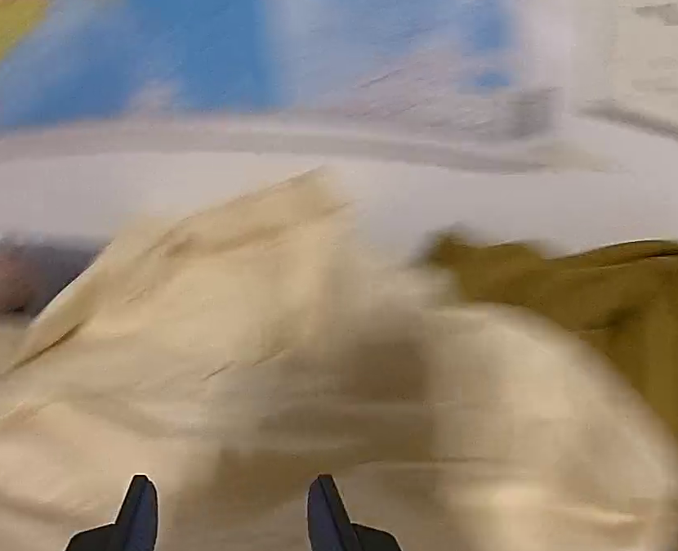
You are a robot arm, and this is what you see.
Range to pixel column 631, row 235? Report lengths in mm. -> About 265 mm
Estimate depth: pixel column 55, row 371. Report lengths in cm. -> About 28.6 cm
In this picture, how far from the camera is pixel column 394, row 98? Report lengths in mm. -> About 271 mm
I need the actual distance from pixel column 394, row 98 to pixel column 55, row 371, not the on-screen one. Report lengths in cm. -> About 26.7 cm
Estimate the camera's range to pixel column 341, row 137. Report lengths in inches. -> About 11.5 in
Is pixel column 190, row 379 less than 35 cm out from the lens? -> Yes
